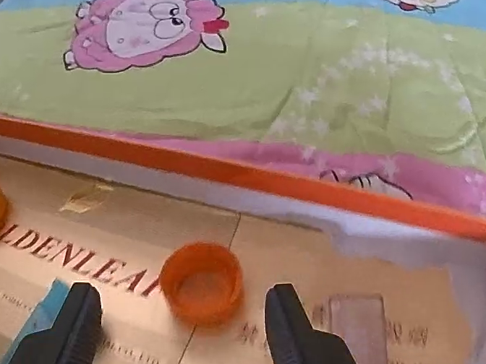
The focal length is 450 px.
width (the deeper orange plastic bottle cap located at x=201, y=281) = 3.0 cm
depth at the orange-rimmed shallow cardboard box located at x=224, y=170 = 17.0 cm
